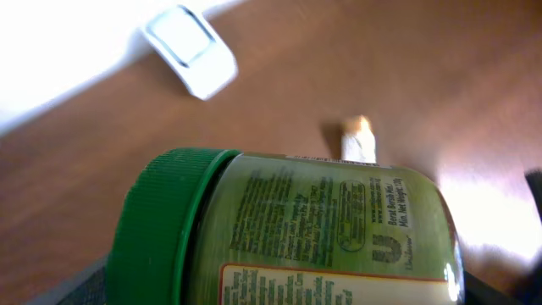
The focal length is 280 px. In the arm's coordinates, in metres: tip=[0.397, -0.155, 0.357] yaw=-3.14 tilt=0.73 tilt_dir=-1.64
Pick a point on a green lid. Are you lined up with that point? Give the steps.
Green lid: at (162, 229)
Going straight down, the gripper lands at: (268, 250)
Gap right in the picture ≈ -0.029 m
Gap up in the picture ≈ 0.006 m
Picture right, in the arm's axes = (cos(yaw), sin(yaw)) = (cos(-3.14), sin(-3.14)) = (-1.000, -0.002)
Picture up, in the arm's axes = (-sin(yaw), cos(yaw)) = (0.002, -1.000)
Move = gap right × picture right + gap up × picture up = -0.029 × (-1.000, -0.002) + 0.006 × (0.002, -1.000) = (0.029, -0.006) m
Goal = tip + move = (0.397, -0.155) + (0.029, -0.006) = (0.426, -0.161) m
Distance to move = √(0.029² + (-0.006)²) = 0.030 m
Lined up (within 0.02 m)? 0.030 ≥ 0.02, so no
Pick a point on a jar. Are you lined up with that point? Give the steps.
Jar: at (338, 229)
Going straight down, the gripper lands at: (268, 250)
Gap right in the picture ≈ 0.015 m
Gap up in the picture ≈ 0.007 m
Picture right, in the arm's axes = (cos(yaw), sin(yaw)) = (cos(-3.14), sin(-3.14)) = (-1.000, -0.002)
Picture up, in the arm's axes = (-sin(yaw), cos(yaw)) = (0.002, -1.000)
Move = gap right × picture right + gap up × picture up = 0.015 × (-1.000, -0.002) + 0.007 × (0.002, -1.000) = (-0.015, -0.007) m
Goal = tip + move = (0.397, -0.155) + (-0.015, -0.007) = (0.382, -0.162) m
Distance to move = √((-0.015)² + (-0.007)²) = 0.017 m
Lined up (within 0.02 m)? 0.017 < 0.02, so yes
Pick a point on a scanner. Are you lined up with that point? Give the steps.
Scanner: at (190, 51)
Going straight down, the gripper lands at: (268, 250)
Gap right in the picture ≈ -0.115 m
Gap up in the picture ≈ 0.285 m
Picture right, in the arm's axes = (cos(yaw), sin(yaw)) = (cos(-3.14), sin(-3.14)) = (-1.000, -0.002)
Picture up, in the arm's axes = (-sin(yaw), cos(yaw)) = (0.002, -1.000)
Move = gap right × picture right + gap up × picture up = -0.115 × (-1.000, -0.002) + 0.285 × (0.002, -1.000) = (0.116, -0.285) m
Goal = tip + move = (0.397, -0.155) + (0.116, -0.285) = (0.513, -0.440) m
Distance to move = √(0.116² + (-0.285)²) = 0.308 m
Lined up (within 0.02 m)? 0.308 ≥ 0.02, so no
